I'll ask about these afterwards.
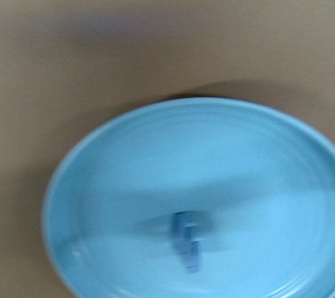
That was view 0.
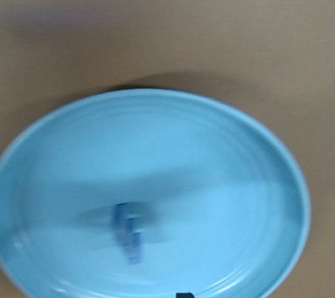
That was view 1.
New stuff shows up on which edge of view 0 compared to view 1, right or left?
left
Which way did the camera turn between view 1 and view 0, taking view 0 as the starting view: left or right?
right
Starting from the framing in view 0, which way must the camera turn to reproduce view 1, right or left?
right
